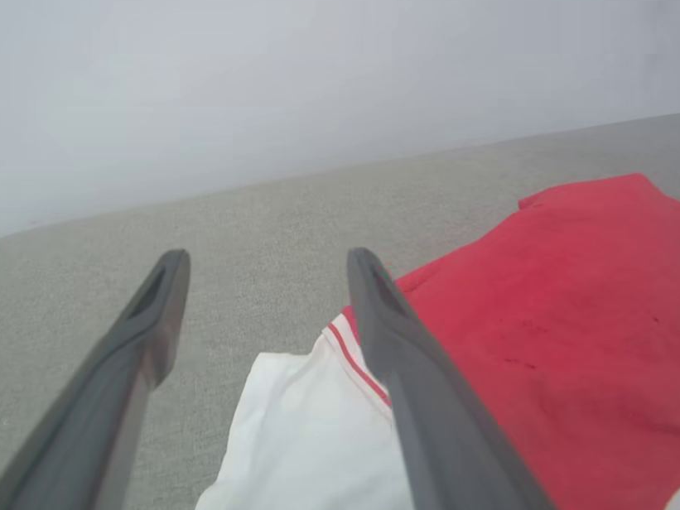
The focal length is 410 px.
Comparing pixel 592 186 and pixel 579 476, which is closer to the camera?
pixel 579 476

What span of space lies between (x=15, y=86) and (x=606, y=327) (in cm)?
67.7

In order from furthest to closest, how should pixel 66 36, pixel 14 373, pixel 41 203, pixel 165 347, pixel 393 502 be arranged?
pixel 41 203, pixel 66 36, pixel 14 373, pixel 393 502, pixel 165 347

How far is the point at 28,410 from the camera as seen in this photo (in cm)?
23.5

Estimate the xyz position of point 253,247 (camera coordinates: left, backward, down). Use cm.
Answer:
(7.7, -35.5, -0.6)

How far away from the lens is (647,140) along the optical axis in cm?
50.8

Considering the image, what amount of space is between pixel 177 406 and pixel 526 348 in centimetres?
20.0

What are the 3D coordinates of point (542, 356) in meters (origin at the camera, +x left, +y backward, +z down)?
(-0.103, -0.226, 0.052)

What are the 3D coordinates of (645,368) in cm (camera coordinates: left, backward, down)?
(-16.0, -23.2, 6.0)

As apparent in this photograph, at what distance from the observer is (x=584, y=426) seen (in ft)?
0.702

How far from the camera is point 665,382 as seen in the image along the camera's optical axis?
22.9 cm

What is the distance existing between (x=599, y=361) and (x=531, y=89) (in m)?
0.618

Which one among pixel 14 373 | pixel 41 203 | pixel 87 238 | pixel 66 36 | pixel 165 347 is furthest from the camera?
pixel 41 203

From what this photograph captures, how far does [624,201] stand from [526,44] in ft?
1.649

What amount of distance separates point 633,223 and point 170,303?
0.283m

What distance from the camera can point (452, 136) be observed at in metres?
0.720

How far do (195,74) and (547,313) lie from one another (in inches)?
20.39

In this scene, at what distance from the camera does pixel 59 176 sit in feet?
1.832

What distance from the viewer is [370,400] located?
24.1 cm

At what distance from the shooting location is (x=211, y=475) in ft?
0.692

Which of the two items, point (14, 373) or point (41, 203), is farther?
point (41, 203)

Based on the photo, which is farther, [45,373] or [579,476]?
[45,373]

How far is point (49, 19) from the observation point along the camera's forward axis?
1.448 ft
